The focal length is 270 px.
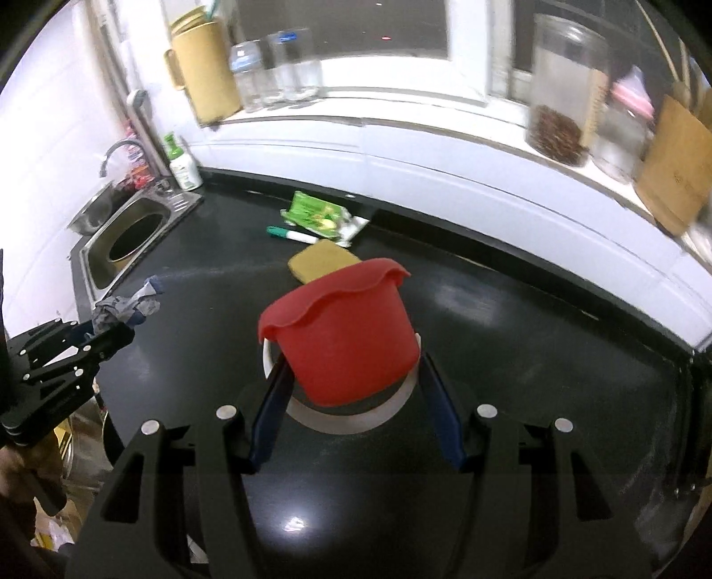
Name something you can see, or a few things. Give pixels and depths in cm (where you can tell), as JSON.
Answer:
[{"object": "wooden board", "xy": [672, 174]}, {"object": "small red bucket", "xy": [341, 333], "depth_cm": 9.7}]

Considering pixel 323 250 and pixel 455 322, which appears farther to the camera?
pixel 323 250

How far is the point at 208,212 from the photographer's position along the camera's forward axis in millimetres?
526

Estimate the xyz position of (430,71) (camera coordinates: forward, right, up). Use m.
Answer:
(0.269, 0.097, 0.295)

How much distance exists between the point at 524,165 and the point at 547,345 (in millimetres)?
215

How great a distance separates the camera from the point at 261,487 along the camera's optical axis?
0.22 metres

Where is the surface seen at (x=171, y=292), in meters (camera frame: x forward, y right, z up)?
(0.395, -0.325, -0.001)

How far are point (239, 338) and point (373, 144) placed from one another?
310 mm

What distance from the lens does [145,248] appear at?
47.7 cm

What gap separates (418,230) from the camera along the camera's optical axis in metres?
0.38

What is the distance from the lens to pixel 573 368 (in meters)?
0.25

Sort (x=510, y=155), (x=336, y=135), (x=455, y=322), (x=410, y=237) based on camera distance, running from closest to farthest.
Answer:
(x=510, y=155) → (x=455, y=322) → (x=336, y=135) → (x=410, y=237)

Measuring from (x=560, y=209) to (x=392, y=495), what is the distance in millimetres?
353

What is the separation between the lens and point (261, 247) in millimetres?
426

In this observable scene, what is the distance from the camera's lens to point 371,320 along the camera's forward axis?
10.1cm

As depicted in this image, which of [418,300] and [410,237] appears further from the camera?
[410,237]

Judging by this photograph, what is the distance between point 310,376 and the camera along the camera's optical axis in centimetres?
9.7

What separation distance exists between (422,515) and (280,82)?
0.66 m
